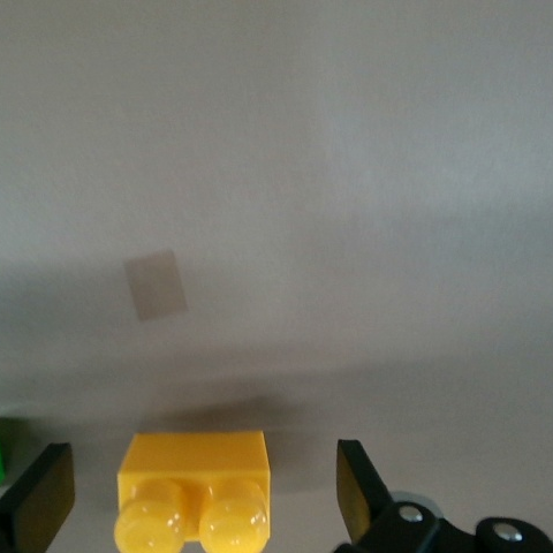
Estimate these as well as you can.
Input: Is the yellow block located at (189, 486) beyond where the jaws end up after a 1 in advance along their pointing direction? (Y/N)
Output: N
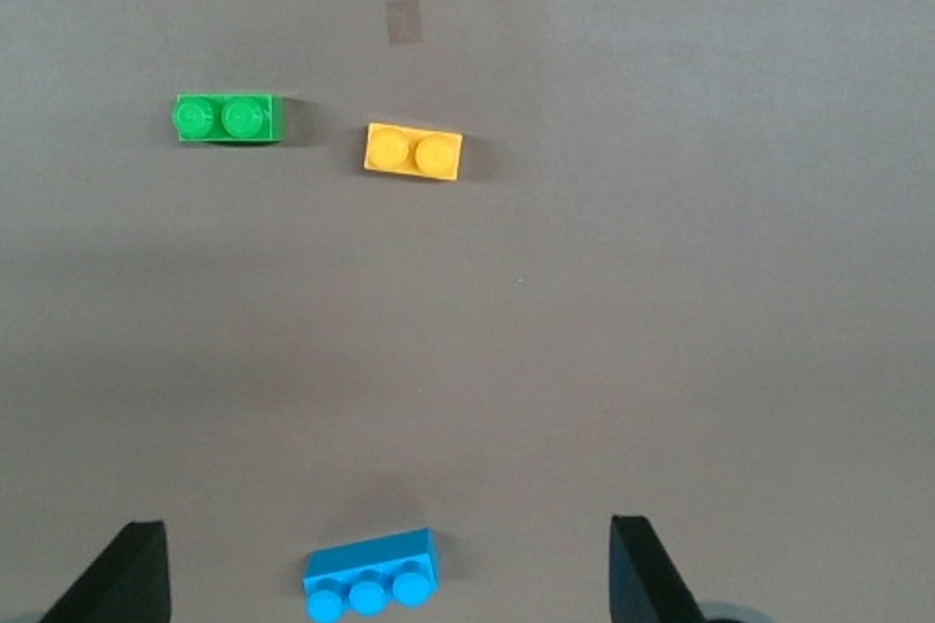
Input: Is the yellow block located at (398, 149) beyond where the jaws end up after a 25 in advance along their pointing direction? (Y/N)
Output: N
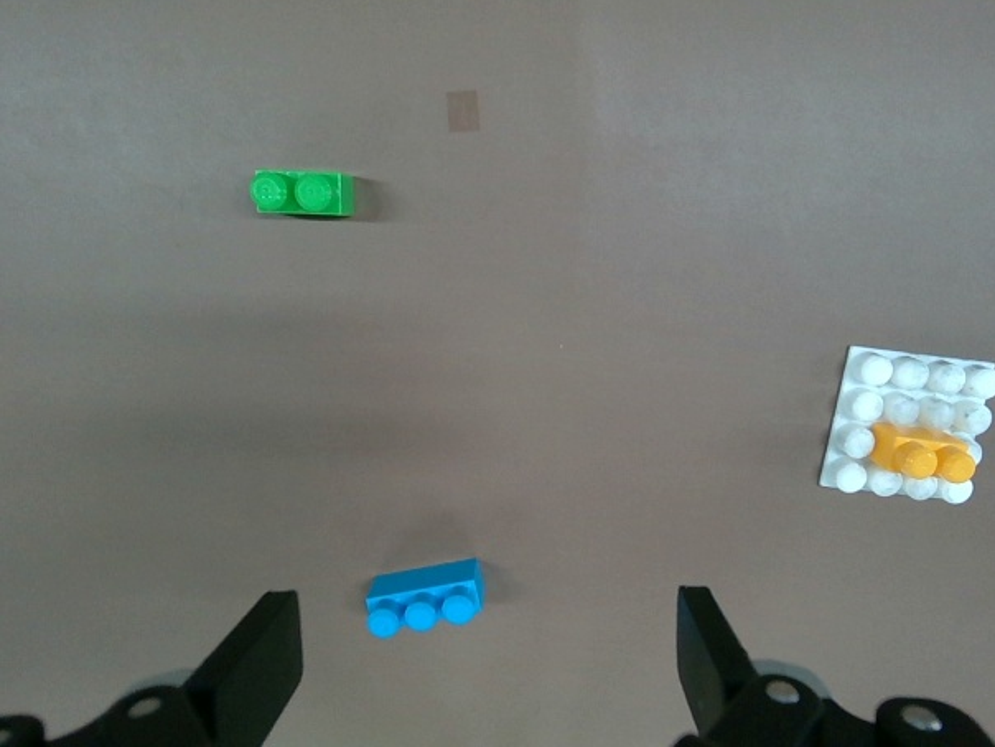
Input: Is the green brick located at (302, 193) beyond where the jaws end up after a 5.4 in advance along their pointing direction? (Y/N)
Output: Y
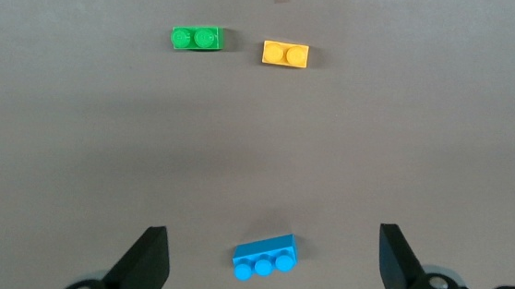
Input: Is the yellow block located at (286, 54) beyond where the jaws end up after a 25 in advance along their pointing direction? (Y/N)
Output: N
